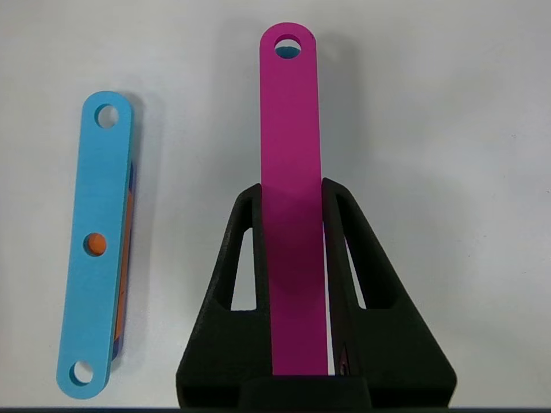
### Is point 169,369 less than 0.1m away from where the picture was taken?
no

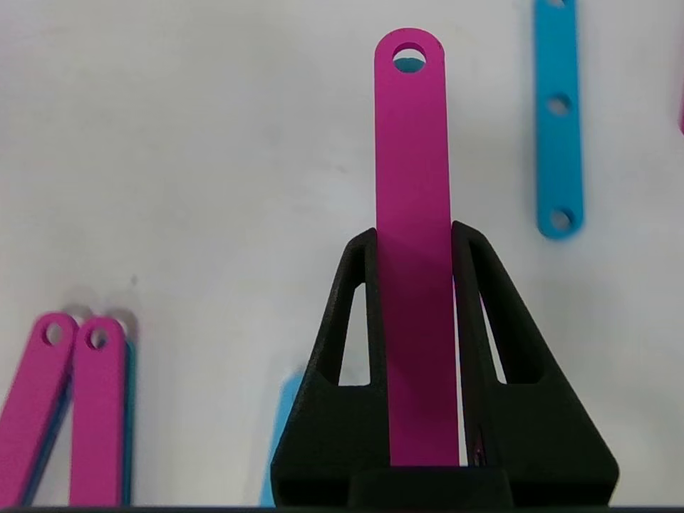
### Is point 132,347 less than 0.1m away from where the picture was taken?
no

